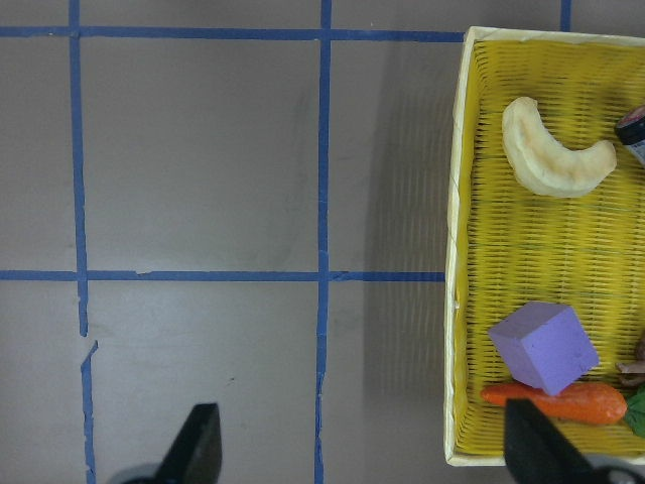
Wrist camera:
Report the depth value at the surface at (562,131). Use m.
Approximately 0.460 m
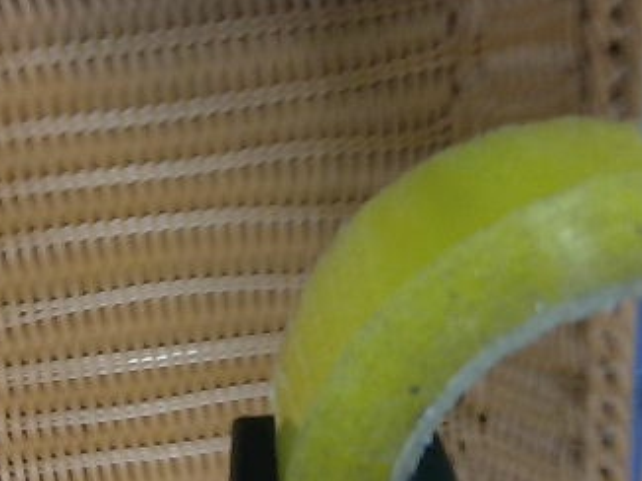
Report the depth value at the surface at (558,351). Use m.
Approximately 0.271 m
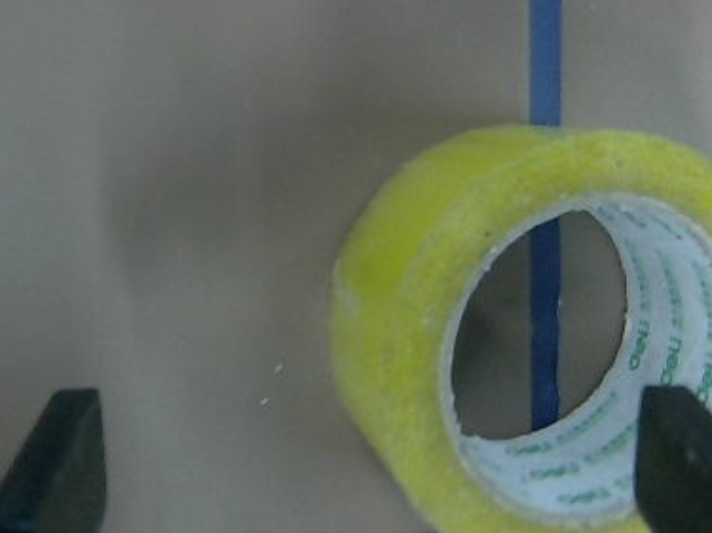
Report the depth value at the surface at (158,469). Use m.
Approximately 0.232 m
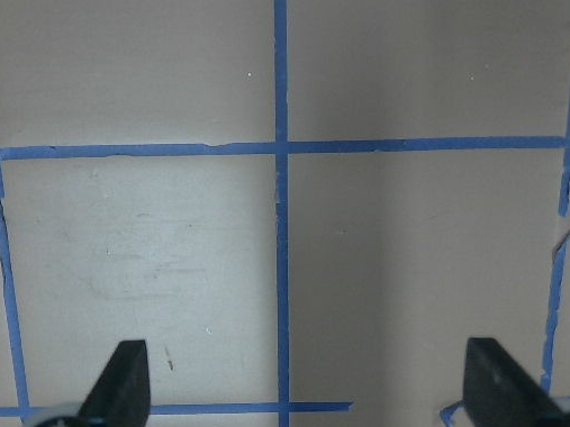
Report the depth value at the surface at (120,337). Use m.
Approximately 0.451 m
